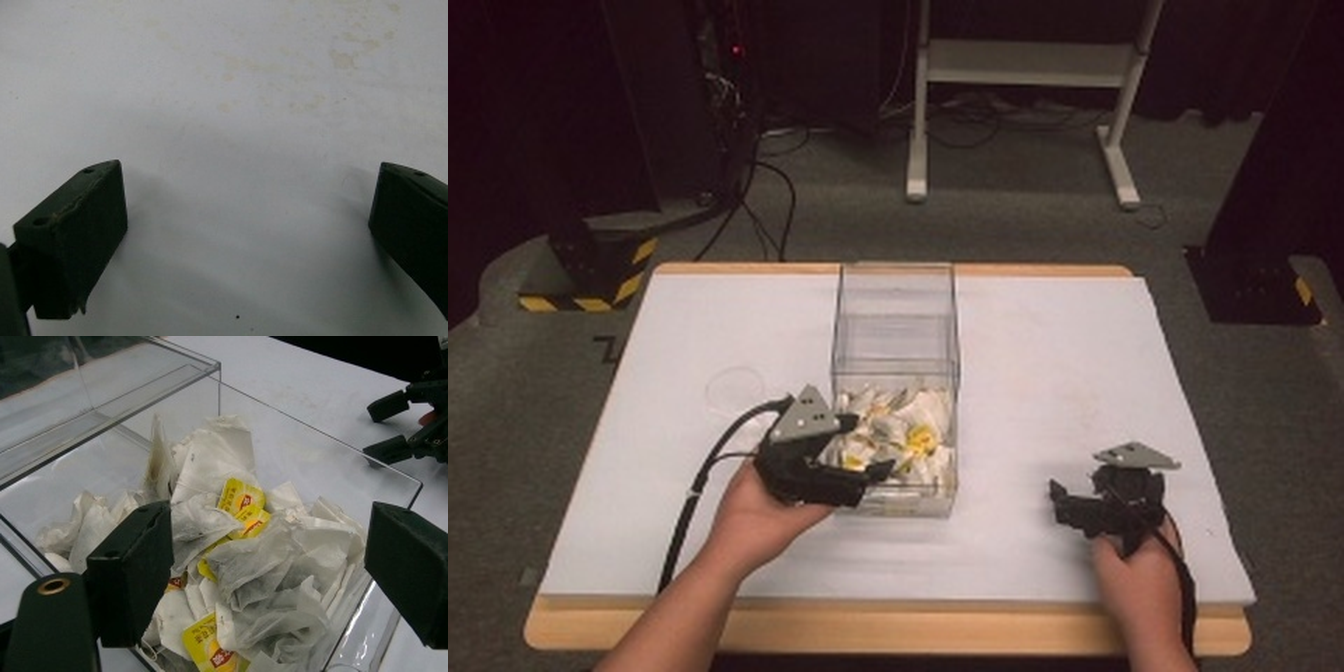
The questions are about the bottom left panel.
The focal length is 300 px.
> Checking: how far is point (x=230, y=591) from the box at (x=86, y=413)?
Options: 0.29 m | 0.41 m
0.29 m
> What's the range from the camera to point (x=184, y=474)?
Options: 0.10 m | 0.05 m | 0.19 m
0.19 m
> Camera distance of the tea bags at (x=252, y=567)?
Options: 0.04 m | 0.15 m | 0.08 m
0.15 m
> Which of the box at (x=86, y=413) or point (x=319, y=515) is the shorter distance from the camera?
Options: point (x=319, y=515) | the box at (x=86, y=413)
point (x=319, y=515)
